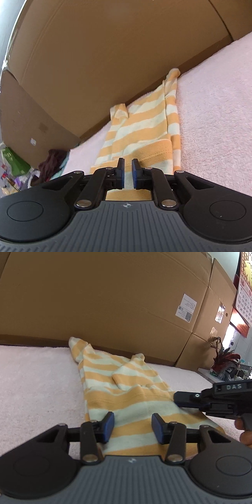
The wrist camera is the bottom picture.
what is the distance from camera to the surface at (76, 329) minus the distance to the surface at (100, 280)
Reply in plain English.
Approximately 5.6 cm.
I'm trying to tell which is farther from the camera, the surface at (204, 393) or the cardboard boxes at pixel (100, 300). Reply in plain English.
It's the cardboard boxes at pixel (100, 300).
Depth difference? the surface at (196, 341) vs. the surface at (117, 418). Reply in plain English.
Close to 37.7 cm.
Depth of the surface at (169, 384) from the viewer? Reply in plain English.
34.6 cm.
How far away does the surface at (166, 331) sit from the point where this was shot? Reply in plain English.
Maybe 46.0 cm.
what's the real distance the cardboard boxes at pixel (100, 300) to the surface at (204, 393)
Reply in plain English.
roughly 32.9 cm
